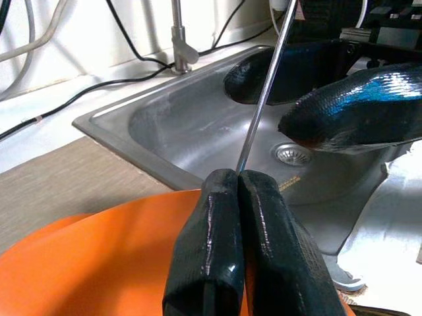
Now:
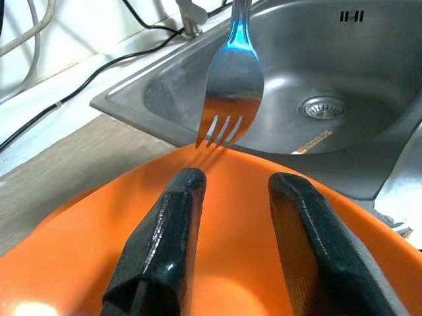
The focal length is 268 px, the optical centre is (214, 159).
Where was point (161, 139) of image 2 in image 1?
[144, 171]
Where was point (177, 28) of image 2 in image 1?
[168, 62]
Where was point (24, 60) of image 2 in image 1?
[11, 71]
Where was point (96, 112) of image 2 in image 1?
[79, 134]
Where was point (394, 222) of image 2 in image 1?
[353, 278]
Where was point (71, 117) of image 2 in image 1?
[51, 134]
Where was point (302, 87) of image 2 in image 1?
[276, 133]
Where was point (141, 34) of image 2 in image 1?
[132, 63]
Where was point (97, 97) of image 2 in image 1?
[80, 117]
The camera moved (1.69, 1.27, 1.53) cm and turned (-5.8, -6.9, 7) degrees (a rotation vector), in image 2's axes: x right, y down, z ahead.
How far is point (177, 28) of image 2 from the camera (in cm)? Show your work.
In image 1: (168, 62)
Lens distortion: small
With the camera's turn undone = (168, 62) rotated by (5.8, 6.9, -7) degrees = (186, 37)
Disparity in x = 186 - 177 = 9 px, too small to triangulate
Depth: about 56.1 cm
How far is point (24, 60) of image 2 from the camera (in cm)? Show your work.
In image 1: (11, 71)
Lens distortion: small
With the camera's turn undone = (11, 71) rotated by (5.8, 6.9, -7) degrees = (42, 71)
Disparity in x = 42 - 24 = 18 px
Pixels from centre = 42 - 214 = -172 px
Depth = (focal length * move right - pixels from centre * move ahead) / disparity = (268 * 1.69 - (-172) * 1.53) / 18 = (452.92 - (-263.16)) / 18 = 716.08 / 18 = 39.8 cm
